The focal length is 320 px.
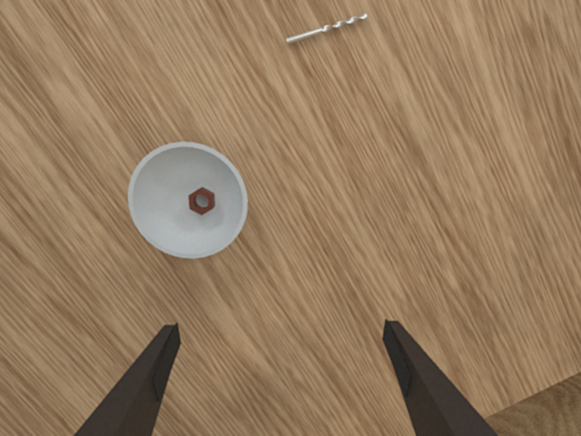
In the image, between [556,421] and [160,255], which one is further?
[556,421]

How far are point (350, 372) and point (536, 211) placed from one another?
7.51 inches

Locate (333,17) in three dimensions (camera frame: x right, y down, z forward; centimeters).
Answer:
(2.7, -12.8, 20.2)

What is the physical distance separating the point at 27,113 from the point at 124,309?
150mm

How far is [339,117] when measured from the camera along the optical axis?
217 mm

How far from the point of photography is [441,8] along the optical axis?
206 millimetres

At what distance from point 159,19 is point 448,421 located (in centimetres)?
24.4

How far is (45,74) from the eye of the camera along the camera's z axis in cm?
19.8

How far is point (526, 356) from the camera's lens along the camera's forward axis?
0.272 m

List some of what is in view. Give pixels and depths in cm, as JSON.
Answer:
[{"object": "nut", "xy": [195, 205], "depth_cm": 21.4}, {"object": "bowl", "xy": [170, 200], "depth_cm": 21.8}]

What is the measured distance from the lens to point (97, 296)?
0.769ft

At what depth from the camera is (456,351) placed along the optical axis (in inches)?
10.47

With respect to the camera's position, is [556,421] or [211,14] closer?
[211,14]

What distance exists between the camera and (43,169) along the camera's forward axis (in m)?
0.211

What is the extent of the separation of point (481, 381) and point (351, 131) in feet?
0.789

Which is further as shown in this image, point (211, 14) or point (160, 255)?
point (160, 255)

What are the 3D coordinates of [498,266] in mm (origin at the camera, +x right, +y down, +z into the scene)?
(162, 38, 251)

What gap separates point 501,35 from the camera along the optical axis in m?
0.212
